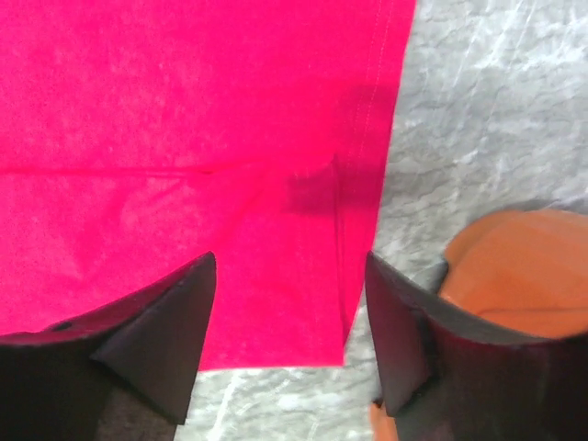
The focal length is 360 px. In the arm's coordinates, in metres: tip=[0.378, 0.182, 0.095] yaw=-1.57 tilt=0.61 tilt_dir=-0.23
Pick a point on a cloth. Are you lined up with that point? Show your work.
Cloth: at (175, 130)
Going straight down, the gripper lands at: (274, 213)
Offset right in the image ≈ -0.054 m
Offset up in the image ≈ 0.051 m
Image right, in the arm's axes = (cos(yaw), sin(yaw)) = (cos(-1.57), sin(-1.57)) = (0.001, -1.000)
Image up, in the arm's axes = (-sin(yaw), cos(yaw)) = (1.000, 0.001)
Move = offset right * image right + offset up * image up = -0.054 * (0.001, -1.000) + 0.051 * (1.000, 0.001) = (0.051, 0.054) m
Target = tip + move = (0.378, 0.182) + (0.051, 0.054) = (0.429, 0.236) m
Length of the move = sqrt(0.051^2 + 0.054^2) = 0.074 m
Lined up (within 0.02 m)? 0.074 >= 0.02, so no
